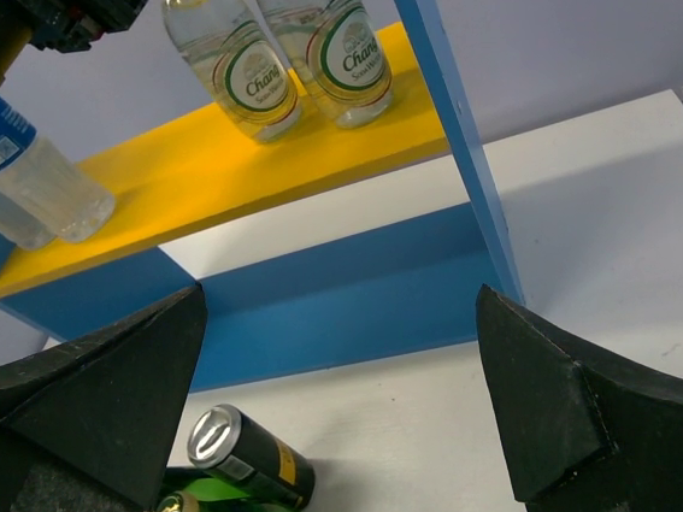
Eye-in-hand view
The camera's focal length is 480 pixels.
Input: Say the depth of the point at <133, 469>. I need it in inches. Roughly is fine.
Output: 4 inches
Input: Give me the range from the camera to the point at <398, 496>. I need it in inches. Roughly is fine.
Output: 18 inches
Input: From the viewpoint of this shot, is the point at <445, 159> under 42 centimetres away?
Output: no
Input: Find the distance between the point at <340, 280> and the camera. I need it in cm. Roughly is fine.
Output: 65 centimetres
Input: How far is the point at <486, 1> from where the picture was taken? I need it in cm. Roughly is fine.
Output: 55 centimetres
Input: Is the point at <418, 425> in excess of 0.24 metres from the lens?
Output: yes
